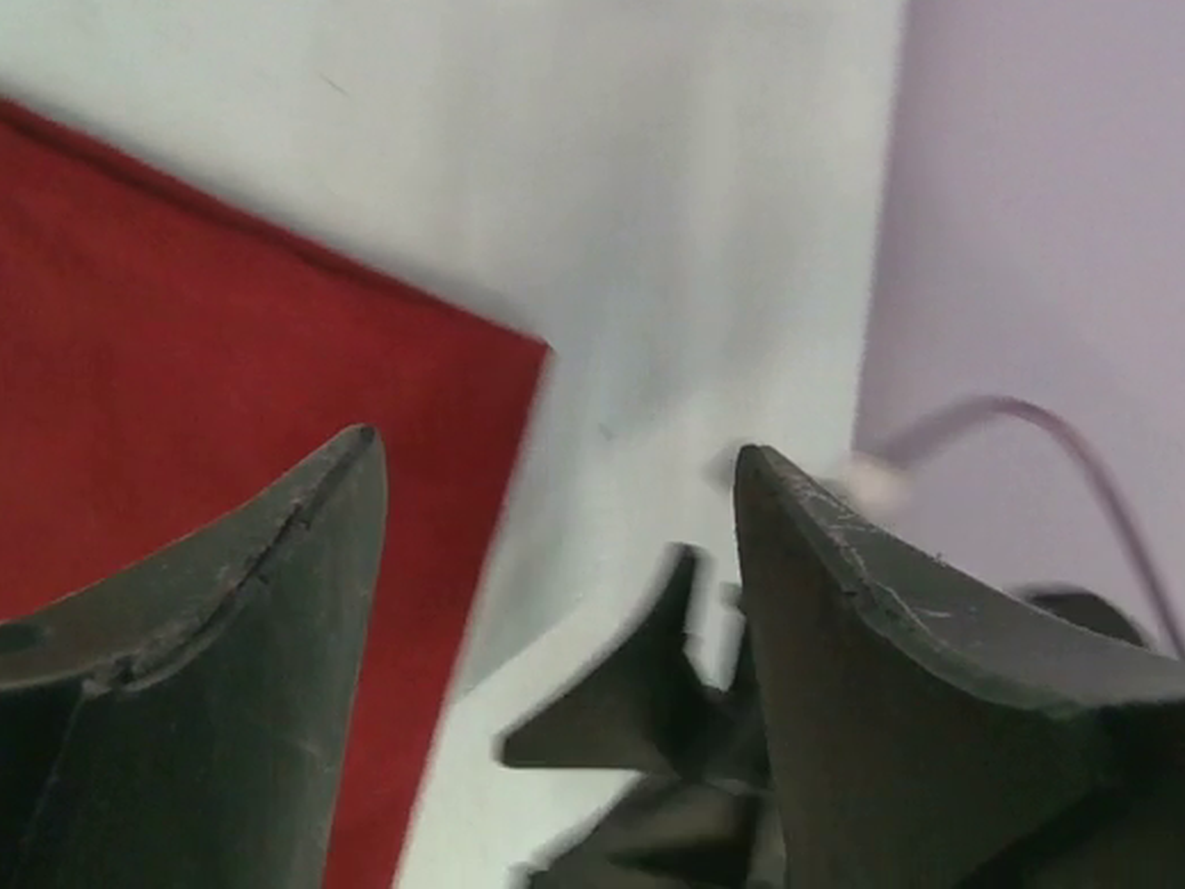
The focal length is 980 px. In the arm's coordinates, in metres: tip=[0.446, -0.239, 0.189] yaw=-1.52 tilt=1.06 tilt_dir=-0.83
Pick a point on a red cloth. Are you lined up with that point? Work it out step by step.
Red cloth: at (138, 346)
Where the gripper would land if lowered vertically: (31, 309)
Gap right in the image ≈ 0.026 m
Gap up in the image ≈ -0.015 m
Image right, in the arm's axes = (cos(yaw), sin(yaw)) = (cos(-1.52), sin(-1.52)) = (0.051, -0.999)
Image up, in the arm's axes = (-sin(yaw), cos(yaw)) = (0.999, 0.051)
Move = gap right × image right + gap up × image up = 0.026 × (0.051, -0.999) + (-0.015) × (0.999, 0.051) = (-0.014, -0.027) m
Goal = tip + move = (0.446, -0.239) + (-0.014, -0.027) = (0.432, -0.266) m
Length of the move = √((-0.014)² + (-0.027)²) = 0.030 m
Lined up (within 0.02 m)? 0.030 ≥ 0.02, so no
